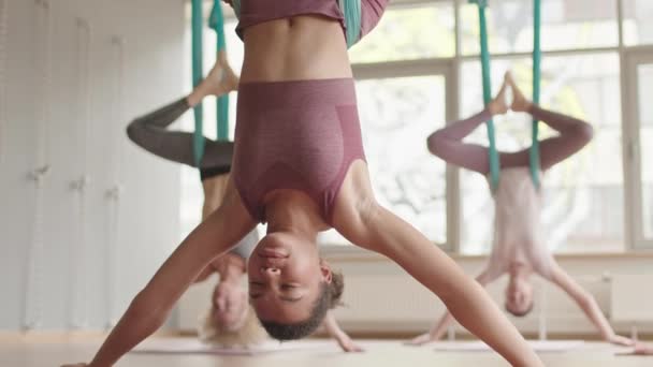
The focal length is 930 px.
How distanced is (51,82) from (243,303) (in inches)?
109

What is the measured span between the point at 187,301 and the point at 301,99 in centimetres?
564

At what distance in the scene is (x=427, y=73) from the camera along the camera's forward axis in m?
7.87

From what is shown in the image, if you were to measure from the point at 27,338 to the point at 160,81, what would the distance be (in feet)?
8.81

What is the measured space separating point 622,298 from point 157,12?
4.52m

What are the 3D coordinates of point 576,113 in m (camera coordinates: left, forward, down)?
(-2.01, 7.50, -0.57)

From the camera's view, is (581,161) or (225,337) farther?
(581,161)

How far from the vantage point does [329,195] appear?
252cm

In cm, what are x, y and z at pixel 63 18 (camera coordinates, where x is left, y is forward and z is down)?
(193, 688, -121)

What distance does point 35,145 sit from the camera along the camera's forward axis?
6.55m

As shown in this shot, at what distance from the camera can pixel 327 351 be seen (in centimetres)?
518

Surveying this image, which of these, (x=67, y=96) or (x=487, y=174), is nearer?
(x=487, y=174)

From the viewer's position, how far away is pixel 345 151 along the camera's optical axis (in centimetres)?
259

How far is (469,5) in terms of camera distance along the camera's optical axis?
7.93m

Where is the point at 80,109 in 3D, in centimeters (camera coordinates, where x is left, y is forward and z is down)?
(186, 703, -55)

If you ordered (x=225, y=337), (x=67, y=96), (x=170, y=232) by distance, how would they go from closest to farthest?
(x=225, y=337)
(x=67, y=96)
(x=170, y=232)

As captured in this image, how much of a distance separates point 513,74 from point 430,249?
18.4ft

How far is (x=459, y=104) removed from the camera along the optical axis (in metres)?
7.76

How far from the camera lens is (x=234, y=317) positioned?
16.0 feet

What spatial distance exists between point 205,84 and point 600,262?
405 centimetres

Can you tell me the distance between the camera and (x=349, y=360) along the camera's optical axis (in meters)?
4.43

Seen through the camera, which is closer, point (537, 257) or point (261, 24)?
point (261, 24)

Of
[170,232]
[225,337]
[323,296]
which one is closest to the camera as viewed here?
[323,296]
